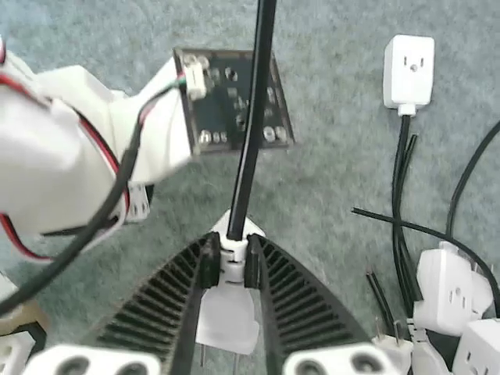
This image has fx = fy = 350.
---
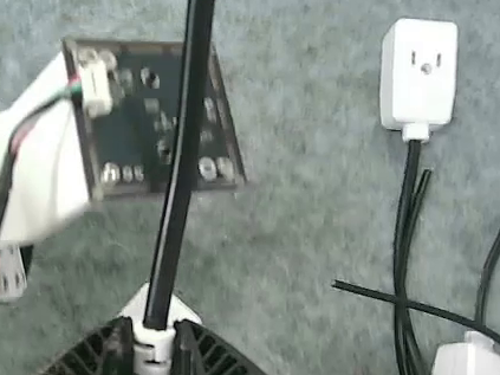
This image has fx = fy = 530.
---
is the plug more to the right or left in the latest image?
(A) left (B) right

B

